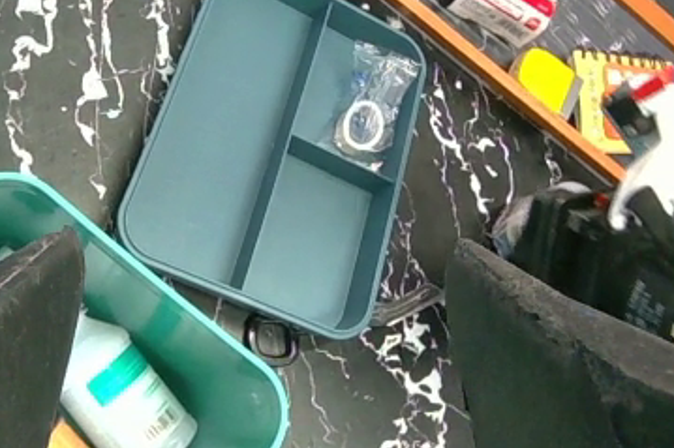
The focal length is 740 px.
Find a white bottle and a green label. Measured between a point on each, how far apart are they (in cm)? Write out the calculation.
White bottle: pixel (121, 403), depth ≈ 34.1 cm
Green label: pixel (128, 366), depth ≈ 34.9 cm
Offset across the image ≈ 1.6 cm
Depth offset = 34.9 − 34.1 = 0.8 cm
Straight-line distance = √(offset across the image² + depth offset²) = √(1.6² + 0.8²) = 1.8 cm
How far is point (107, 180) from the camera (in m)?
0.418
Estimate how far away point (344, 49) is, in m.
0.511
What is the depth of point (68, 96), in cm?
42.3
